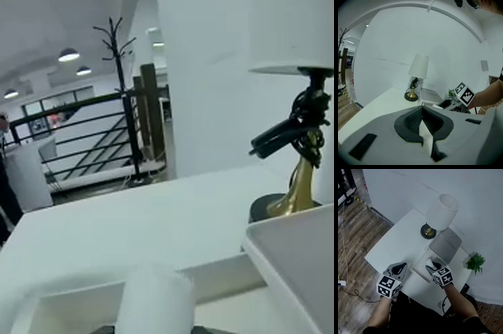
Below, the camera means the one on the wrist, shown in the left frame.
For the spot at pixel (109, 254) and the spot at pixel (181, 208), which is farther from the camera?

I think the spot at pixel (181, 208).

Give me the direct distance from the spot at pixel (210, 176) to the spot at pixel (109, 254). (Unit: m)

Around 0.31 m, point to point.

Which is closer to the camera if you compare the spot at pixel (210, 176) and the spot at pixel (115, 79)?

The spot at pixel (210, 176), it seems.

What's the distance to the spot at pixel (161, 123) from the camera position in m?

About 2.72 m from the camera.

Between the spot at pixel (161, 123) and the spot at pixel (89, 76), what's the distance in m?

Estimated: 4.34 m.

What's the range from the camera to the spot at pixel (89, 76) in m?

Its depth is about 5.85 m.

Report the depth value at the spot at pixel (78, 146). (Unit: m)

Depth: 2.66 m.

